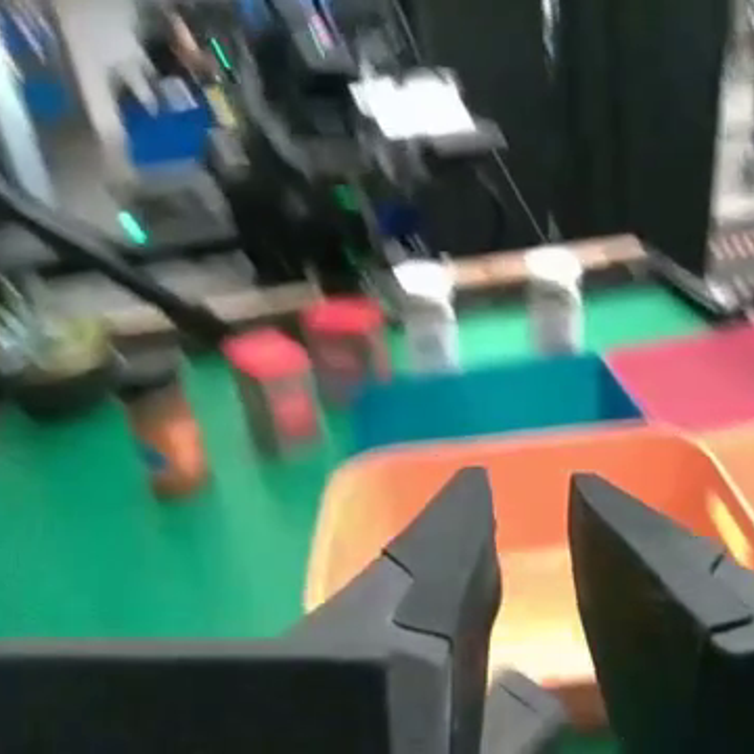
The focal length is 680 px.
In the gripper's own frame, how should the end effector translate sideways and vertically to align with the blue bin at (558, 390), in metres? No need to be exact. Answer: Right by 0.06 metres; down by 0.14 metres
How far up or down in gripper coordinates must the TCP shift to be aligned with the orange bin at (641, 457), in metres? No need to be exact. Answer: Down by 0.12 metres
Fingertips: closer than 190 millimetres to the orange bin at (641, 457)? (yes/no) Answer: No
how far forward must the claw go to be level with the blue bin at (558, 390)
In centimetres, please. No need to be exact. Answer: About 40 centimetres
